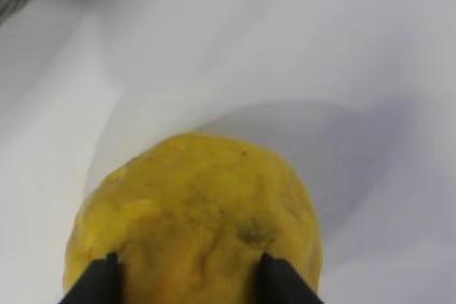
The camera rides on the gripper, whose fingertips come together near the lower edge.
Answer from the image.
Image vertical correction to aim the fingers at the pear near (195, 252): up
